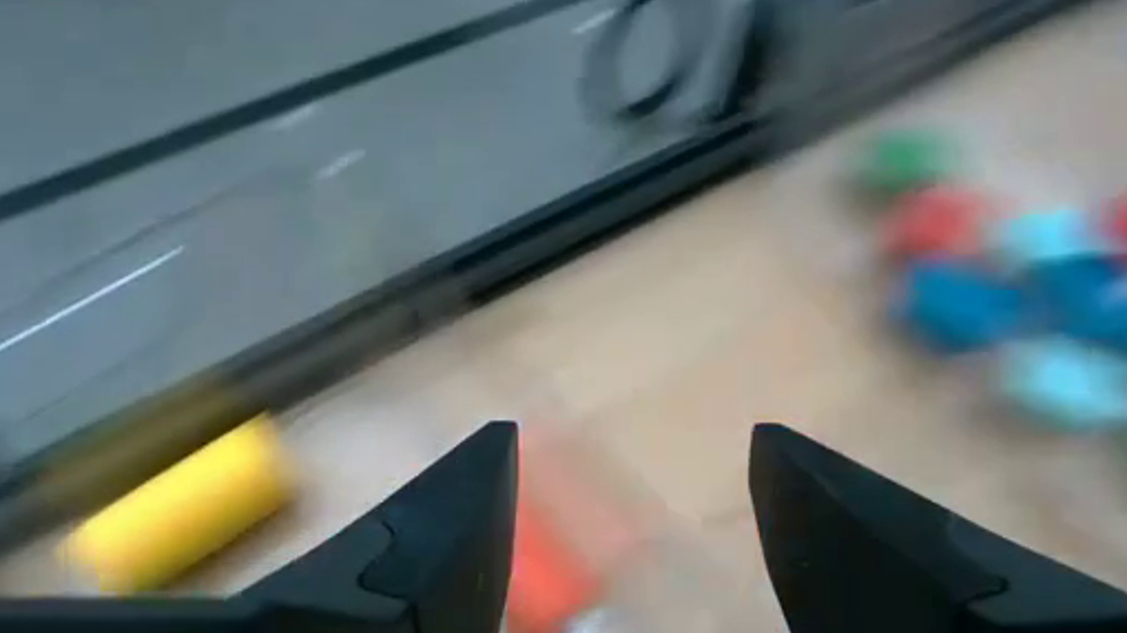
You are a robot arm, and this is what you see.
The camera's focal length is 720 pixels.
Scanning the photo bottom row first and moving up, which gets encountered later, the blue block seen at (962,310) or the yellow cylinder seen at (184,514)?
The blue block.
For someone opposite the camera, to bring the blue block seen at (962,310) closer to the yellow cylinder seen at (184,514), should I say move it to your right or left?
Right.
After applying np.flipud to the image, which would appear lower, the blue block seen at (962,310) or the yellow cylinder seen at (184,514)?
The blue block.
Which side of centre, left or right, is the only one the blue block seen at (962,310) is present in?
Right.
